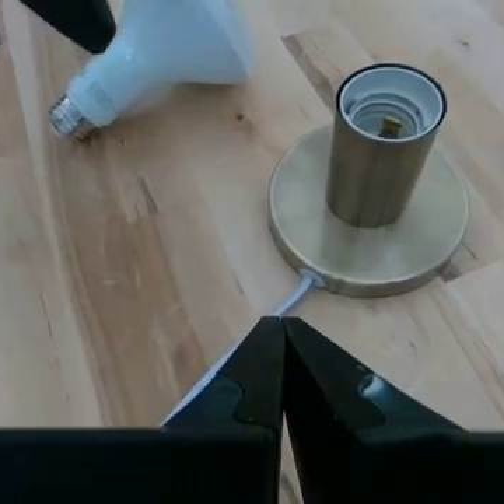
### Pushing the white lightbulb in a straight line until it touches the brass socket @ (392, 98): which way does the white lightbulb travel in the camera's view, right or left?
Right.

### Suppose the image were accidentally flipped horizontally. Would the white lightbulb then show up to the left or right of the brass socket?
Right.

